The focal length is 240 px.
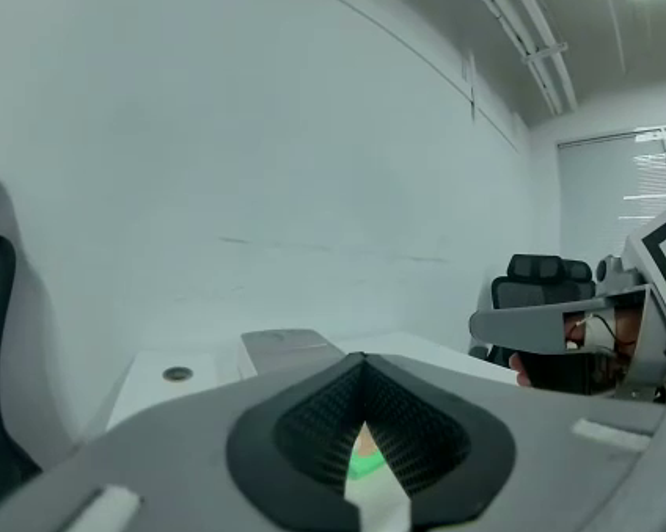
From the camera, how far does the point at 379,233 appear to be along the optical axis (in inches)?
34.36

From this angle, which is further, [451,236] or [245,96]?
[451,236]

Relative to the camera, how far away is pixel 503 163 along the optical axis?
56.78 inches

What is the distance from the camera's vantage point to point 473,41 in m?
1.26

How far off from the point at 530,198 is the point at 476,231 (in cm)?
126.6

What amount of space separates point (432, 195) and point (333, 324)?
73.5 centimetres

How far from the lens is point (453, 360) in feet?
2.19

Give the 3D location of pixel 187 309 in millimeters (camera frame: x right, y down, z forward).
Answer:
(-383, 120, 589)

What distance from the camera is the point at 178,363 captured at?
20.73 inches

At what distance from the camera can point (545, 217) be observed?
1.75 meters

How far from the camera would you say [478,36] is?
1312 millimetres

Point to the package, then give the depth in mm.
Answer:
(366, 460), 290 mm

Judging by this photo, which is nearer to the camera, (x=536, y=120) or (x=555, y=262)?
(x=555, y=262)

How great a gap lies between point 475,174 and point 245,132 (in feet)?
4.22

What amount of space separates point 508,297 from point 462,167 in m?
0.83

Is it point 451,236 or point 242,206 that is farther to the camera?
point 451,236

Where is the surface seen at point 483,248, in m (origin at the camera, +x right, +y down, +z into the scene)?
(0.927, -0.093, 1.294)

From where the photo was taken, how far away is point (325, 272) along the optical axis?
77.8cm
